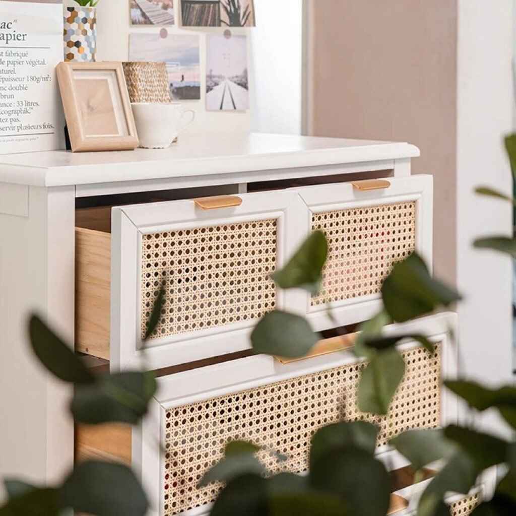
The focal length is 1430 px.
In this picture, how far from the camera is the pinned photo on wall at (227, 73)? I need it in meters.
2.980

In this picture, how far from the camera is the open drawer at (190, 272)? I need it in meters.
2.201

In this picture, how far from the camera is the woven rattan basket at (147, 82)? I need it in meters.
2.572

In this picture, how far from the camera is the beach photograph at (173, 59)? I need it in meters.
2.877

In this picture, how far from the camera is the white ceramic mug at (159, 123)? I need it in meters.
2.472

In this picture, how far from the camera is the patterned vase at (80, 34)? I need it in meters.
2.518

